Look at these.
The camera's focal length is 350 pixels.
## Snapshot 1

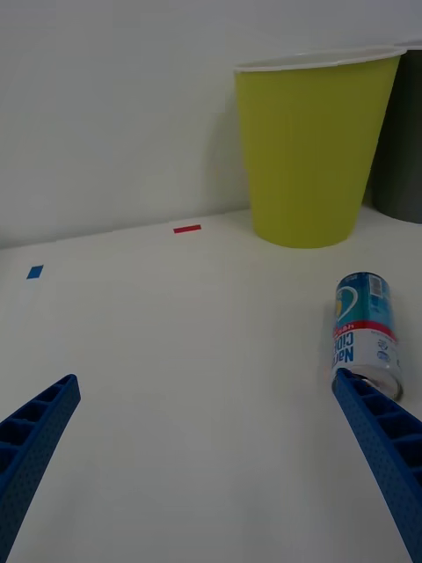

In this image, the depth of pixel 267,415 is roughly 282 millimetres.
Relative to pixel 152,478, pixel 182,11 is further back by 206 millimetres.
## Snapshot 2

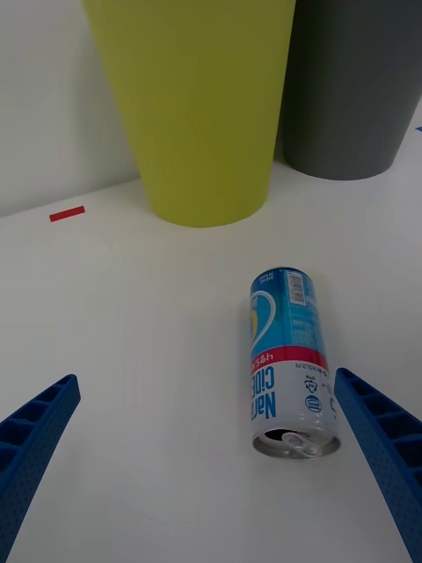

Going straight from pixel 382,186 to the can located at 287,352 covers 320 millimetres.
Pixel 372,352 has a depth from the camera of 271 millimetres.
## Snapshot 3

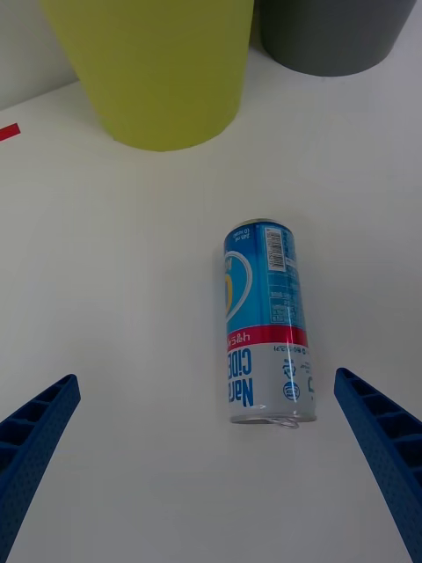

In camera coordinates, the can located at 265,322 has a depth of 212 millimetres.
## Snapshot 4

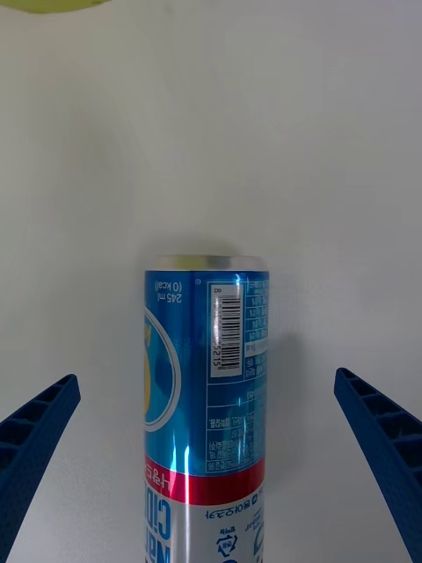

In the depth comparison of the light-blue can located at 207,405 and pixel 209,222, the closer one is the light-blue can located at 207,405.
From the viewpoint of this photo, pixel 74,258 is 173 millimetres away.
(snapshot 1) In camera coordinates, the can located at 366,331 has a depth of 285 millimetres.
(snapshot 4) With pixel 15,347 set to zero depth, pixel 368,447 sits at -67 millimetres.
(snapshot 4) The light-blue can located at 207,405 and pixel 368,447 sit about 54 millimetres from each other.
